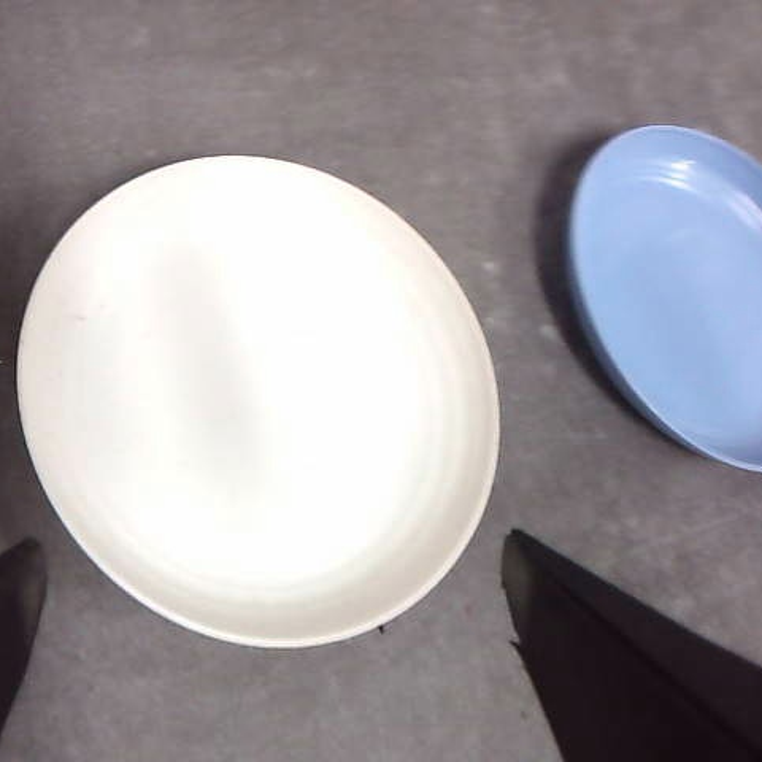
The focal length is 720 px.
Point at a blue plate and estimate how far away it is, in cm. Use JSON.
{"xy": [694, 286], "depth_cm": 41.3}
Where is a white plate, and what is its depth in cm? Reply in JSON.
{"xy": [256, 383], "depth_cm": 31.6}
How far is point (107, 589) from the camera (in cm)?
27.4
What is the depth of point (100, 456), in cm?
27.8
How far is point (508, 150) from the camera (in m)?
0.404
